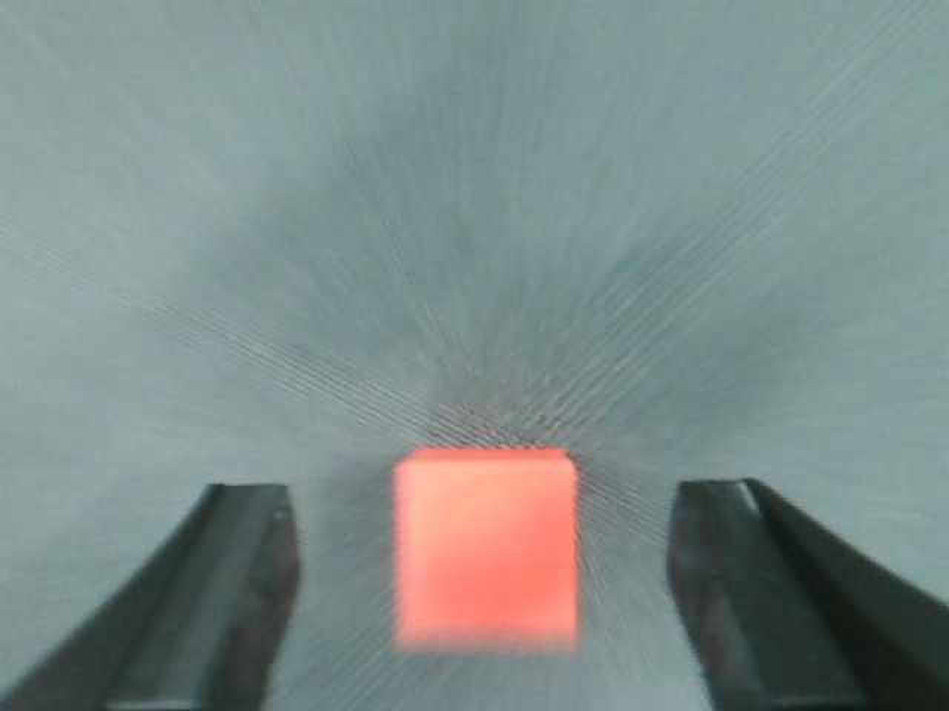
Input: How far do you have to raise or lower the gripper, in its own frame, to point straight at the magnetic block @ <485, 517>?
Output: down: 3.2 cm
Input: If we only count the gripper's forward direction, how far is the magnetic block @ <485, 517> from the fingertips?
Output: 4.4 cm
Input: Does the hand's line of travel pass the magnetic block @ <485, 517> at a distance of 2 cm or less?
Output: no
